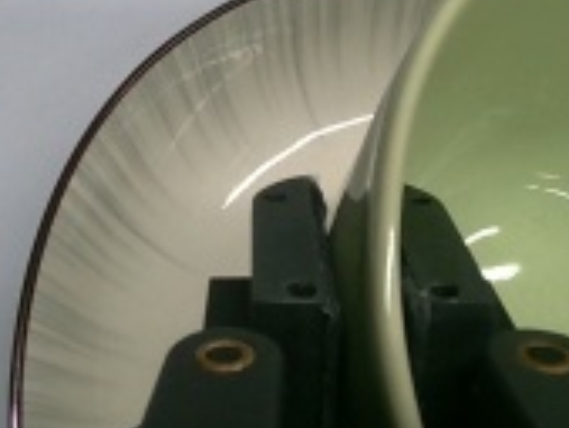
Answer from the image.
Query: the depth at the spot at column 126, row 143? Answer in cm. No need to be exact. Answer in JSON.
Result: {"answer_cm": 13}
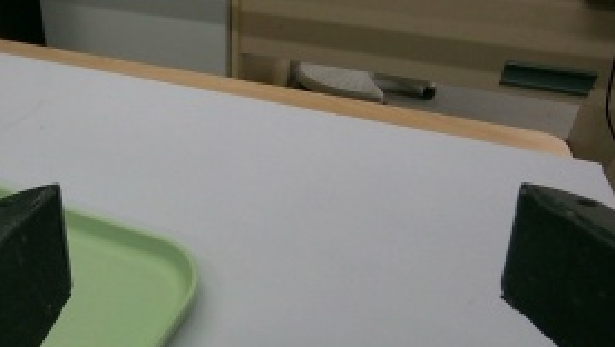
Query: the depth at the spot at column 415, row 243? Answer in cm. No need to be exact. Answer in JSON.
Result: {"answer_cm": 28}
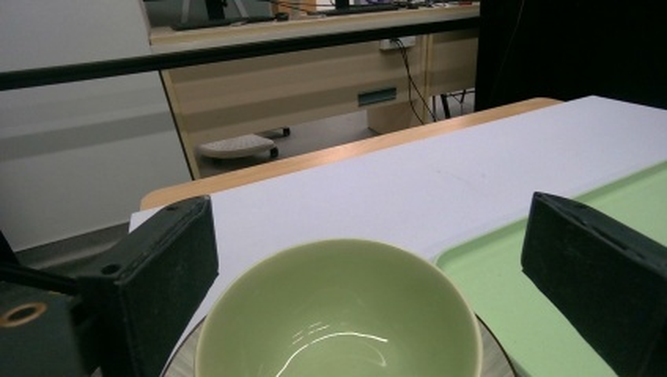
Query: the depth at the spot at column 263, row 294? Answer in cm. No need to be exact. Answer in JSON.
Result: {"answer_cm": 18}
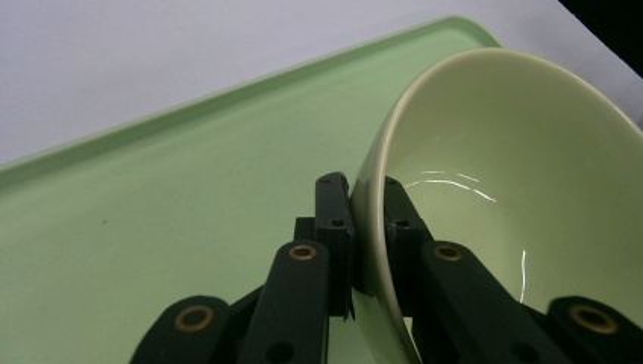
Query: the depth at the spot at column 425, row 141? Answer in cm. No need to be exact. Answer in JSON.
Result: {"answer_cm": 15}
